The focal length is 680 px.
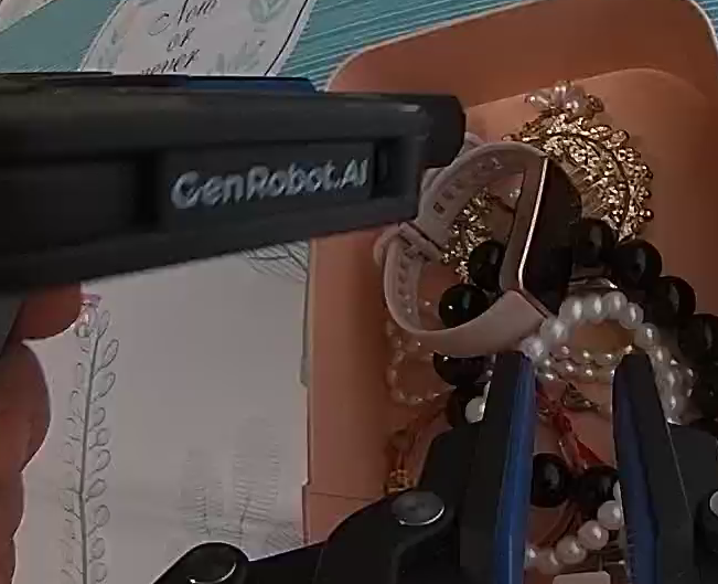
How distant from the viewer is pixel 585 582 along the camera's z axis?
0.15m

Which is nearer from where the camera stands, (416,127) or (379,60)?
(416,127)

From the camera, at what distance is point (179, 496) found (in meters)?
0.26

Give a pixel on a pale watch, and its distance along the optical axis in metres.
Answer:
(529, 227), 0.170 metres

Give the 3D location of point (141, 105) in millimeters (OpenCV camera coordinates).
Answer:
(-27, -21, 77)

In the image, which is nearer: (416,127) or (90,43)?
(416,127)

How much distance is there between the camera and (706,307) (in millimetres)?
178

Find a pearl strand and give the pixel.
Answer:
[596,327]

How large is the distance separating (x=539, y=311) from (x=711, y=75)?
0.09 meters

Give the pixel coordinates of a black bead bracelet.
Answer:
(673, 294)

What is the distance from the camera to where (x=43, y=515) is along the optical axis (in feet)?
1.01

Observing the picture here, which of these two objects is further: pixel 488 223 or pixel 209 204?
pixel 488 223

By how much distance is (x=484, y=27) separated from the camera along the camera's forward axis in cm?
20.9

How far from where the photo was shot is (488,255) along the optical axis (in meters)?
0.20

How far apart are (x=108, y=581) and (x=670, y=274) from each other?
26.7 centimetres

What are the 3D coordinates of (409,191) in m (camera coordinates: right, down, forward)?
(0.008, -0.016, 0.110)

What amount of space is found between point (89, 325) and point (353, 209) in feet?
0.87

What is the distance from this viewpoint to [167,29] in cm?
38.6

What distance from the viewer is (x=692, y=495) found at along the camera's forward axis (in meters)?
0.08

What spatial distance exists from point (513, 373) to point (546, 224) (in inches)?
2.99
